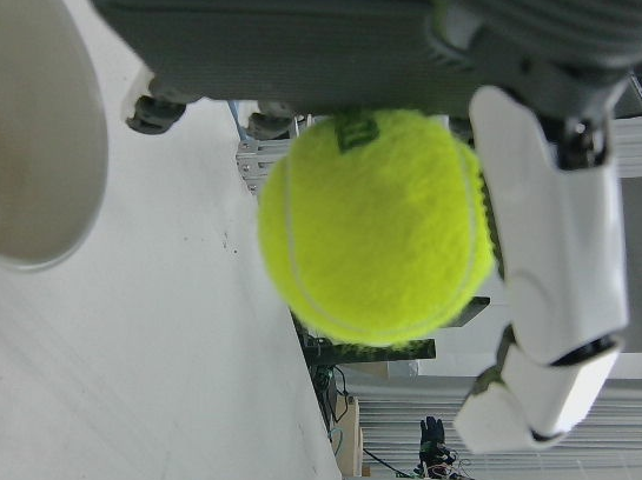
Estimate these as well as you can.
Q1. If I'm looking through this camera, how far away is the point at <570, 175>?
A1. 76 mm.

Q2. Camera-to-point at <300, 421> range?
A2. 918 mm.

Q3. How much distance separates the camera from the ball seen at <376, 230>?
A3. 111 mm.

